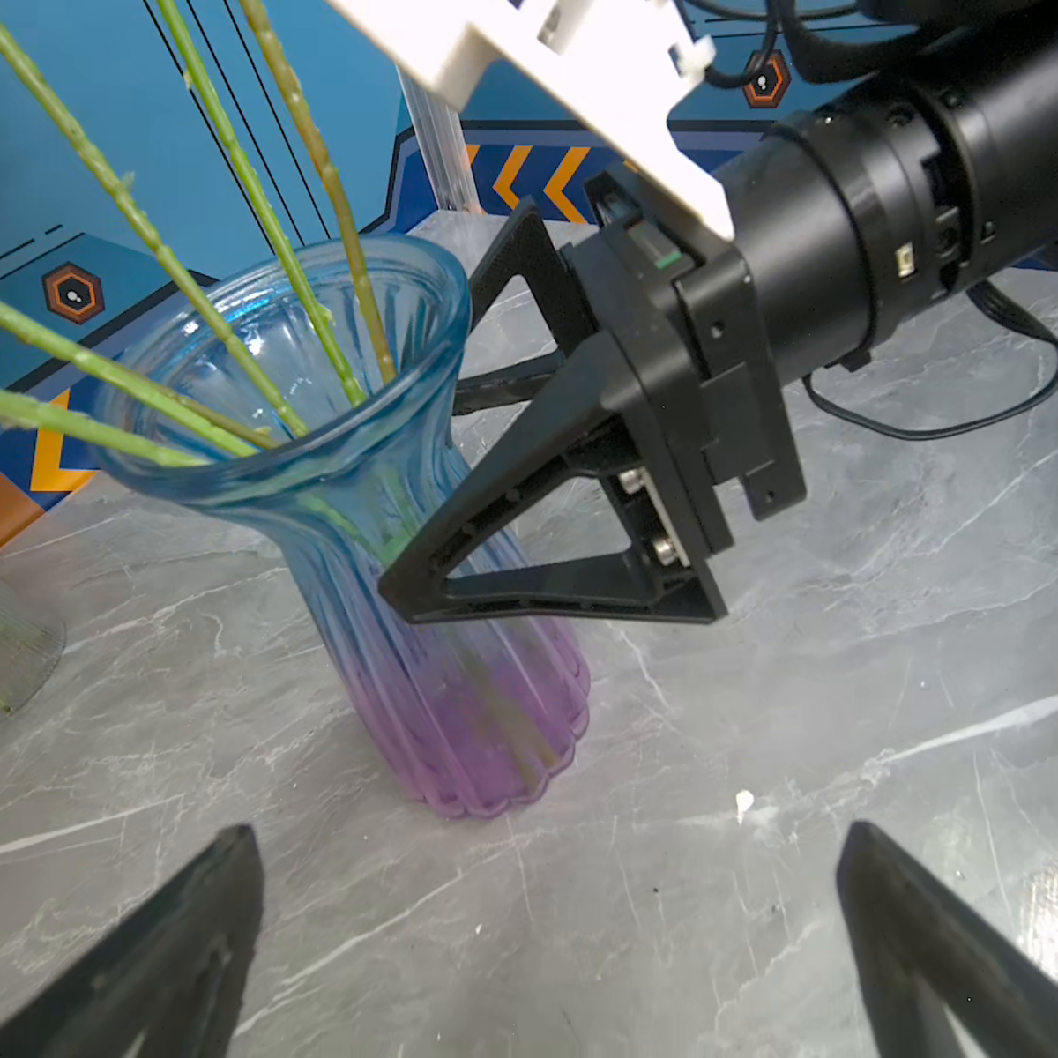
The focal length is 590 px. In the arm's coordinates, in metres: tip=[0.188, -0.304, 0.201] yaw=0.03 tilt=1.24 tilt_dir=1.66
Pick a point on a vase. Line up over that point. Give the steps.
Vase: at (464, 696)
Going straight down, the gripper lands at: (628, 1017)
Error right in the picture ≈ -0.048 m
Error up in the picture ≈ 0.081 m
Picture right, in the arm's axes = (cos(yaw), sin(yaw)) = (cos(0.03), sin(0.03)) = (1.000, 0.030)
Picture up, in the arm's axes = (-sin(yaw), cos(yaw)) = (-0.030, 1.000)
Move = error right · picture right + error up · picture up = -0.048 · (1.000, 0.030) + 0.081 · (-0.030, 1.000) = (-0.050, 0.080) m
New position = tip + move = (0.188, -0.304) + (-0.050, 0.080) = (0.138, -0.224) m
Distance to move = √((-0.050)² + 0.080²) = 0.094 m
Lined up to begin with (within 0.02 m)? 0.094 ≥ 0.02, so no
